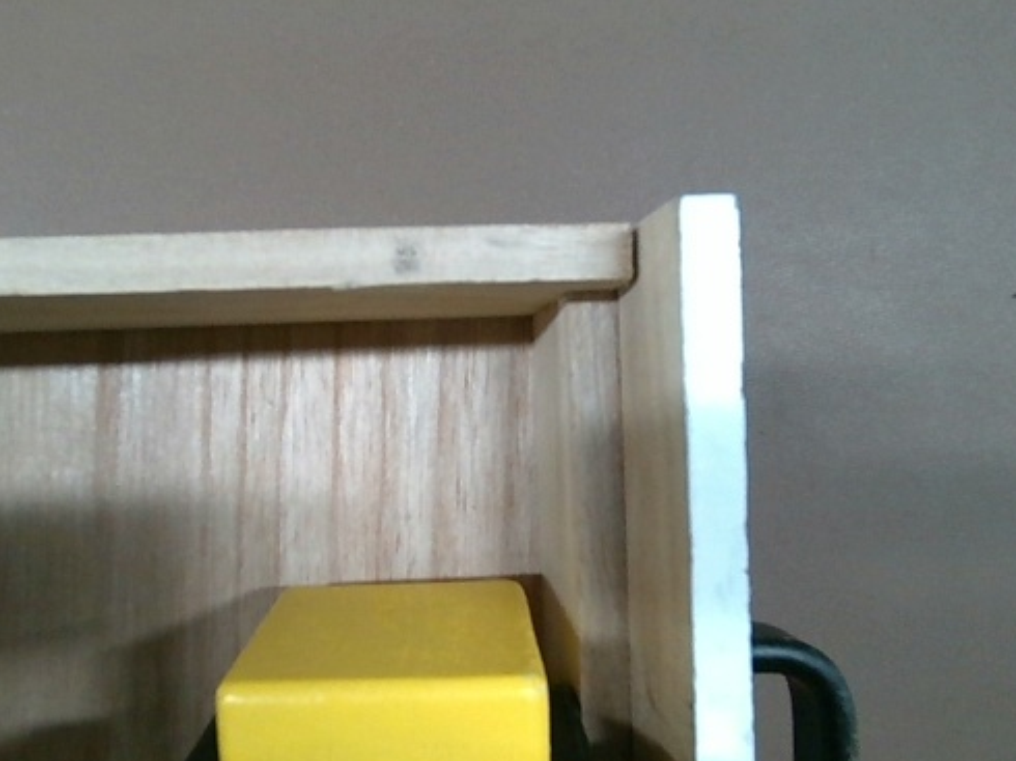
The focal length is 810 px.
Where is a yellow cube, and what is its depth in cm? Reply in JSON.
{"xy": [386, 708], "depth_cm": 11.1}
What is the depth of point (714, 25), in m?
0.296
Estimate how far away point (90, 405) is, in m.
0.159
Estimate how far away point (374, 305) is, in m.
0.140
